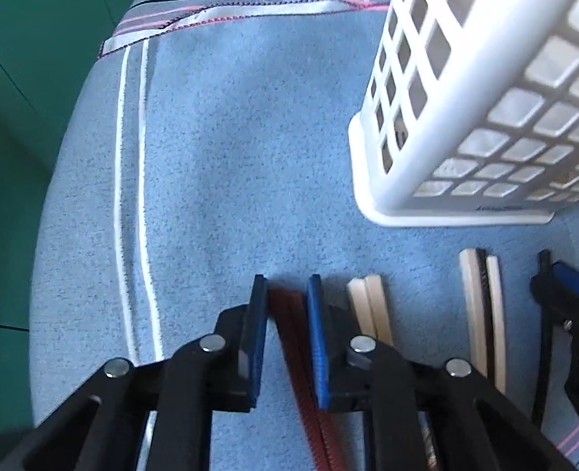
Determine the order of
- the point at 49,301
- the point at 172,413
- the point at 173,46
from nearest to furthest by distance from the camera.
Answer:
the point at 172,413
the point at 49,301
the point at 173,46

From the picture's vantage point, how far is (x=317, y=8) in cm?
18.0

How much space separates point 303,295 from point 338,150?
0.07 m

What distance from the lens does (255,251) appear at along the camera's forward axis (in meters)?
0.14

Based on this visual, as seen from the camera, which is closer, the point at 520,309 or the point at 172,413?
the point at 172,413

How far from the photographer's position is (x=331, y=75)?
165 mm

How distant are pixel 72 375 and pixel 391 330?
0.492 ft

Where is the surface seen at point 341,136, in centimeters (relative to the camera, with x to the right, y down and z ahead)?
(2.7, -5.1, 15.6)

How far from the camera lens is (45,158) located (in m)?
0.44

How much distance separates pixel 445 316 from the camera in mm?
133

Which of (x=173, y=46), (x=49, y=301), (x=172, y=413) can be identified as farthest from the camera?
(x=173, y=46)

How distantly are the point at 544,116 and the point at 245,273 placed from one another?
0.407 ft

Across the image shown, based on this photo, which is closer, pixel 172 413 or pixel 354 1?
pixel 172 413

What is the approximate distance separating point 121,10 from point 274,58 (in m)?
0.80

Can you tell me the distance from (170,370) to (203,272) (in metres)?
0.07

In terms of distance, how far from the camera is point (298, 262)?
13.7 centimetres

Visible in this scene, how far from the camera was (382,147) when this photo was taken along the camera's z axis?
0.12m

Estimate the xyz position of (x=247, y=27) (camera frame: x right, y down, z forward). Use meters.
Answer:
(-0.027, -0.134, 0.171)

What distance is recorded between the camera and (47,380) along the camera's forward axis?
10.9 centimetres

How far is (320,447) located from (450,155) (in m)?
0.12

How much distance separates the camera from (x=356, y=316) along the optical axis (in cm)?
12.9

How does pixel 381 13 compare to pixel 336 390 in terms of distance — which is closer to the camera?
pixel 336 390

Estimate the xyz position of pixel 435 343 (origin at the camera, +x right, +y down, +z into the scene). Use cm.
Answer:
(6.7, 5.1, 12.9)
